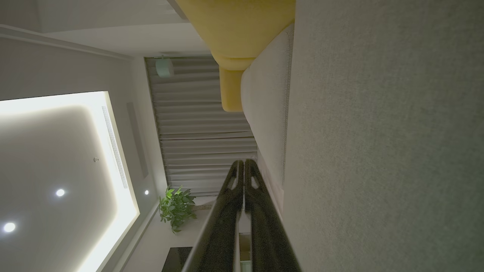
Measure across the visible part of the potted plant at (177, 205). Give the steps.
Real size ≈ 69.0 cm
Opposite edges: (161, 219), (190, 195)
Size in pixels = √((190 − 161)² + (219 − 195)²) = 38 px
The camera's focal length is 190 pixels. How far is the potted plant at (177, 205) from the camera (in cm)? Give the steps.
Distance from the camera = focal length × real size / size in pixels = 190 × 69.0 / 38 = 345.0 cm
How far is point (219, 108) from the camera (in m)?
3.76
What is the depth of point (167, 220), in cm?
351.8
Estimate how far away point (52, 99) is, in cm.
192.2
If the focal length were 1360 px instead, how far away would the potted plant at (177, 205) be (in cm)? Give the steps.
Distance from the camera = focal length × real size / size in pixels = 1360 × 69.0 / 38 = 2469.5 cm
